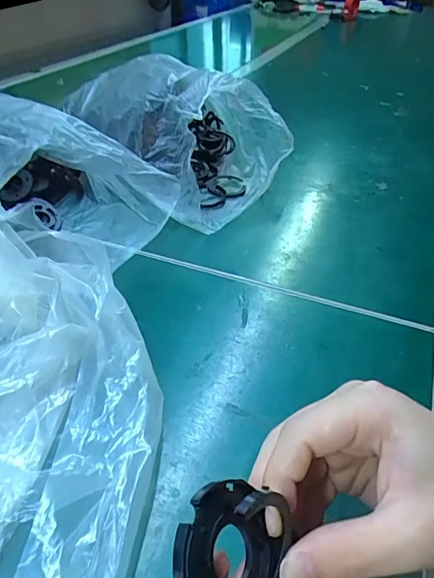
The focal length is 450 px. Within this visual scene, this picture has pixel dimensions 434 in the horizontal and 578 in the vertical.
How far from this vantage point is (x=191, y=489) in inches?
11.00

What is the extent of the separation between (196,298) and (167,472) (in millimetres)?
173

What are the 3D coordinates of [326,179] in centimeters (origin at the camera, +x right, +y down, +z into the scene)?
(15.0, -15.0, 61.8)

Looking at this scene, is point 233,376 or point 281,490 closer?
point 281,490

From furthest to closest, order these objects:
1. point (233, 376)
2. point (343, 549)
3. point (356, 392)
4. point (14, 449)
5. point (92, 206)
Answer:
point (92, 206), point (233, 376), point (14, 449), point (356, 392), point (343, 549)

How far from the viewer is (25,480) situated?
10.31 inches

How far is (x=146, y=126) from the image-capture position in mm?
494

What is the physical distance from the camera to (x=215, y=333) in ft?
1.26

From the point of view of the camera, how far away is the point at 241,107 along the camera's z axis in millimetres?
584

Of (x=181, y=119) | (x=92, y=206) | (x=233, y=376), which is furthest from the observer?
(x=92, y=206)

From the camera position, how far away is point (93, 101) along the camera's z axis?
1.846 feet

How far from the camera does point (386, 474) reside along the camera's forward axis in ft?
0.63

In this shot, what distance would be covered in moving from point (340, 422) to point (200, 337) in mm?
202

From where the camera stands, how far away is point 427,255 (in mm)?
486

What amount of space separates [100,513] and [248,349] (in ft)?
0.56

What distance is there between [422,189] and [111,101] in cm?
43.0

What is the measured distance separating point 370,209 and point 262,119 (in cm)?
17.8

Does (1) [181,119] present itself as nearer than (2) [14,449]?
No

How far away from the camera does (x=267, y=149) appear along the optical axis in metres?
0.59

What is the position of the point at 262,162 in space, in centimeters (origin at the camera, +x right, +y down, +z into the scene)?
(6.1, -16.8, 59.9)

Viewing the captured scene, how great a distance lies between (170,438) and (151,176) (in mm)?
303

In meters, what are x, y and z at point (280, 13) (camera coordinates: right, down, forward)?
(0.231, -1.007, 1.645)

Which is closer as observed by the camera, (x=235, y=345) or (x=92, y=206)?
(x=235, y=345)
